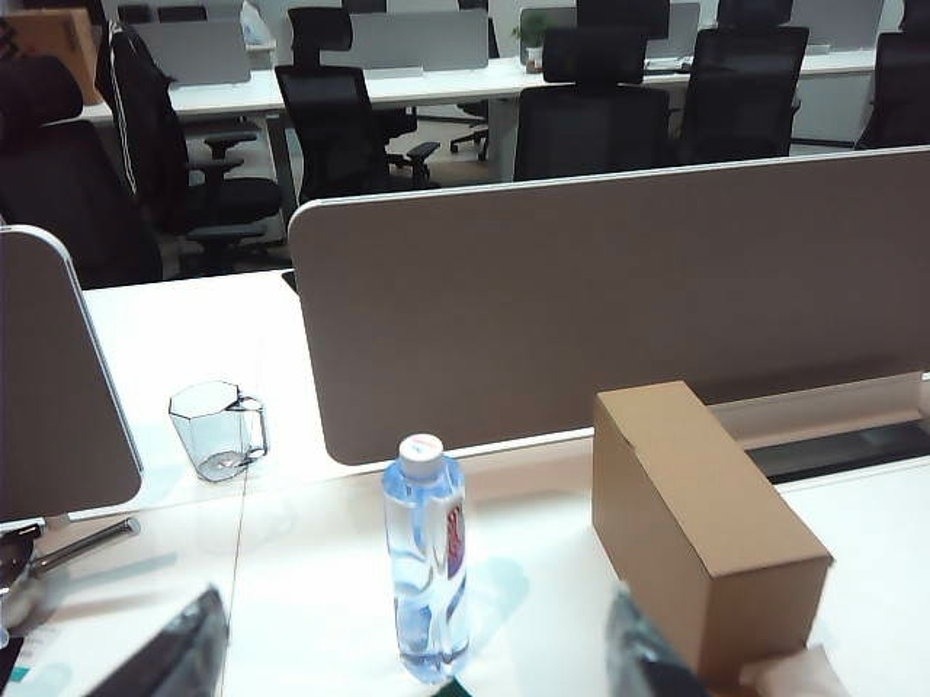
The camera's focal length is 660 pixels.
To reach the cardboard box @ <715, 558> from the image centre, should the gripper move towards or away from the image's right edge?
towards
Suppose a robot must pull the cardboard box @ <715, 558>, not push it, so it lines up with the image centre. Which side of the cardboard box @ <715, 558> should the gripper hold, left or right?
left
